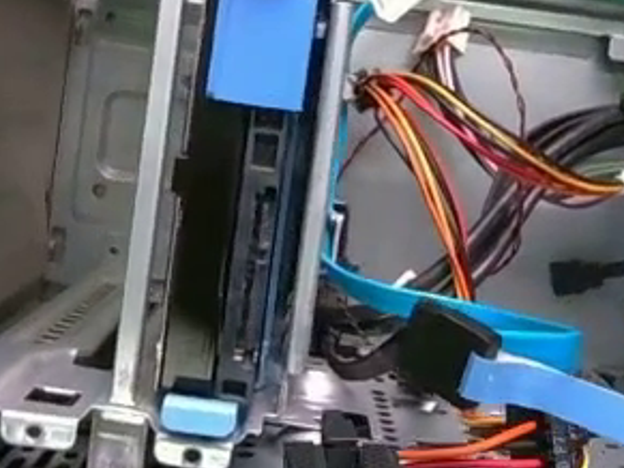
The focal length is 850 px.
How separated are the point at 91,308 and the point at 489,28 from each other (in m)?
0.184

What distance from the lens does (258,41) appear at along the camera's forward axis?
7.22 inches

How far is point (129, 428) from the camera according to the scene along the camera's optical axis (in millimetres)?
197

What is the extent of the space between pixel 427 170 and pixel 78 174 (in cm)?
14.8

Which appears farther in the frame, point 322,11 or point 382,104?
point 382,104

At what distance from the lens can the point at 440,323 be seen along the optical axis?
150 millimetres

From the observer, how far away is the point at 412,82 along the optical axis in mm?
287

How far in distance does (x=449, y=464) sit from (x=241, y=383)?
0.053 meters

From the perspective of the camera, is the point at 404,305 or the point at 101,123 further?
the point at 101,123

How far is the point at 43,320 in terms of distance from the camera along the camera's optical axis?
26.2 cm

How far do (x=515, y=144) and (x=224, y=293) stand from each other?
4.86 inches

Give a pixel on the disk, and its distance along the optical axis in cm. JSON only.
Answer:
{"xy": [251, 252], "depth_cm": 19.6}

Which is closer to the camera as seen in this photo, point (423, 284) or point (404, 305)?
point (404, 305)

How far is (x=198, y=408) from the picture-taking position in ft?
0.624

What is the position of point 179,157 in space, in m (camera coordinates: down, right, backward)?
(-0.017, -0.030, -0.191)

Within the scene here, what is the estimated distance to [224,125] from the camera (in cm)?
19.0

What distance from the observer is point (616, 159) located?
0.998ft

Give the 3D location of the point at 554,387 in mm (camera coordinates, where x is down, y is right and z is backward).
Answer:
(26, 41, -148)
